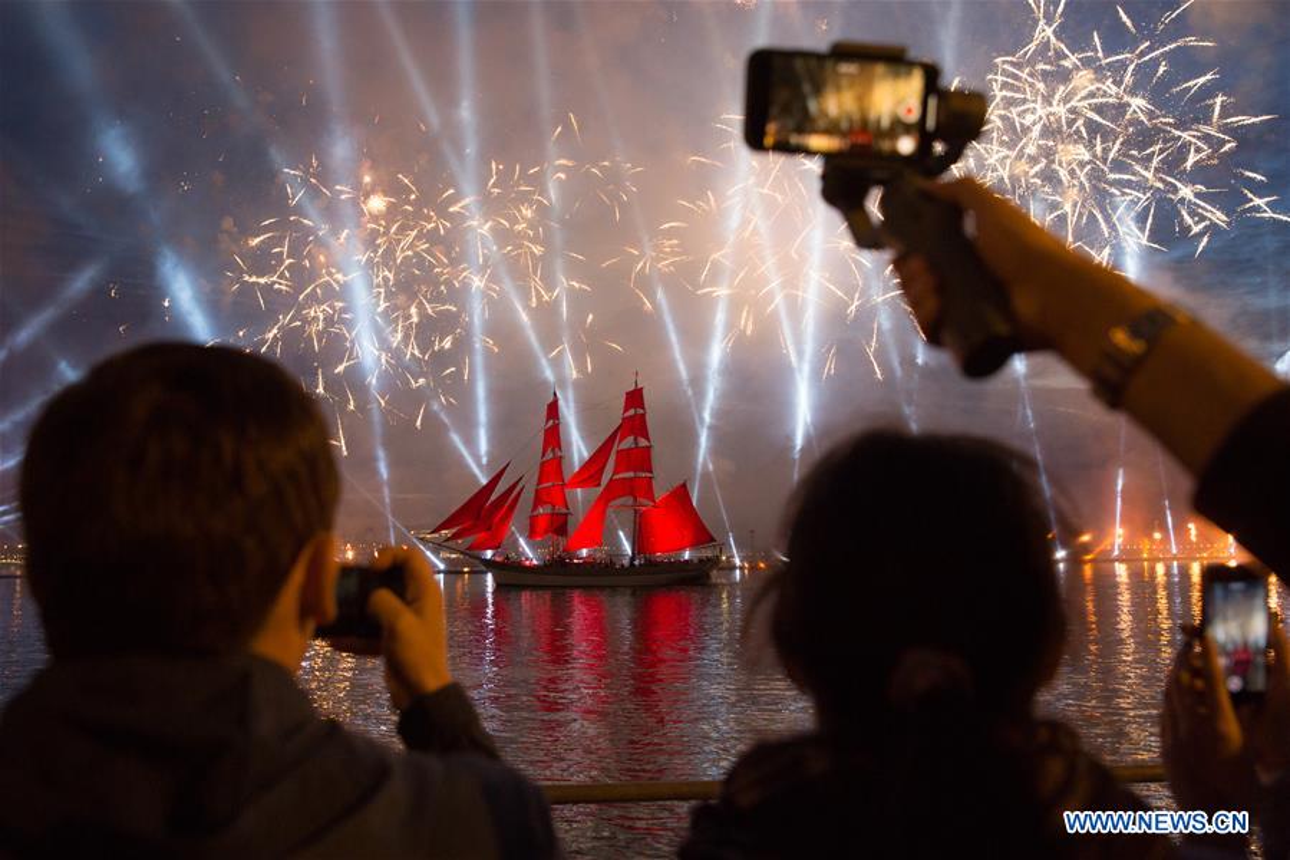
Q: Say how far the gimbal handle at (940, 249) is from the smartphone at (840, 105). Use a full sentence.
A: The vector from the gimbal handle at (940, 249) to the smartphone at (840, 105) has a length of 18 centimetres.
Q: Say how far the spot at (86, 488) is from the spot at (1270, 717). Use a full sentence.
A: The vector from the spot at (86, 488) to the spot at (1270, 717) has a length of 113 centimetres.
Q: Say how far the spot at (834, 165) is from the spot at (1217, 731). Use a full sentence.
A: The vector from the spot at (834, 165) to the spot at (1217, 731) has a length of 68 centimetres.
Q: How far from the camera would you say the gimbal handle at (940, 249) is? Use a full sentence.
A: Measured from the camera, the gimbal handle at (940, 249) is 107 centimetres away.
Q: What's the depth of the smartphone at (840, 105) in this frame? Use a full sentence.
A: Relative to the camera, the smartphone at (840, 105) sits at a depth of 119 centimetres.
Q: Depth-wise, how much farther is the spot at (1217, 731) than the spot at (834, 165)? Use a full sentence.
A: The depth of the spot at (1217, 731) minus the depth of the spot at (834, 165) comes out to 29 centimetres.
